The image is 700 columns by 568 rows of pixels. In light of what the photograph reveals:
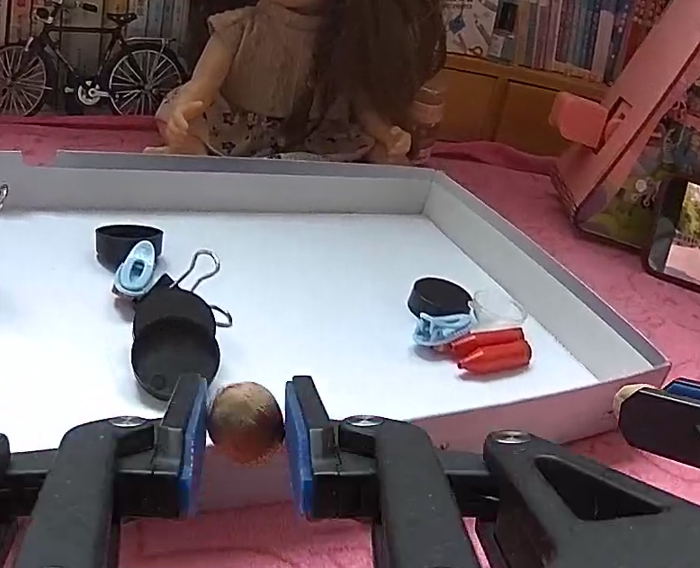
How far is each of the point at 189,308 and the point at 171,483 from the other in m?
0.162

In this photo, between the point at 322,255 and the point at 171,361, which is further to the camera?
the point at 322,255

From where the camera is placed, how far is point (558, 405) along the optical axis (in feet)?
0.824

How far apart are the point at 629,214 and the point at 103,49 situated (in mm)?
435

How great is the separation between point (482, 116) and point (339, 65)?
22.3cm

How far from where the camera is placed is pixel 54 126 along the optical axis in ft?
1.505

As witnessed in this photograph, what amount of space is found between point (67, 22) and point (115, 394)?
365 millimetres

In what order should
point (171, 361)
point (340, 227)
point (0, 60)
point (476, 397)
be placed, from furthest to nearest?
point (0, 60) > point (340, 227) > point (476, 397) > point (171, 361)

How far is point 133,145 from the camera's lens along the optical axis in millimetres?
464

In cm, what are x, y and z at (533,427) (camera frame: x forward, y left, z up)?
(25.1, -7.2, -5.6)

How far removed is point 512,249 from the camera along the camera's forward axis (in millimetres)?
388

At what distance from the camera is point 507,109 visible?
24.71 inches

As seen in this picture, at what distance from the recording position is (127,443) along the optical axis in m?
0.102

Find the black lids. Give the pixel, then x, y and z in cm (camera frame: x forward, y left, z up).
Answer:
(176, 349), at (24.4, 6.4, -2.5)

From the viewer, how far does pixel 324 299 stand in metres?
0.332

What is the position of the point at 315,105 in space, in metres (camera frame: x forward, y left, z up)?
(0.463, 0.023, 0.126)

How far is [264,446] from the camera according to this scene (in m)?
0.144

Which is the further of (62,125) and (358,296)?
(62,125)
